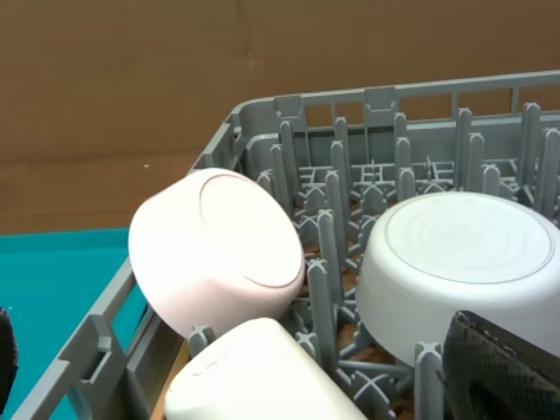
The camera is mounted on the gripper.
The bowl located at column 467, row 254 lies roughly 0.178 m from the fingertips.
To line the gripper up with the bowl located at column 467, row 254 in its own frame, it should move 0.120 m to the right and 0.061 m down.
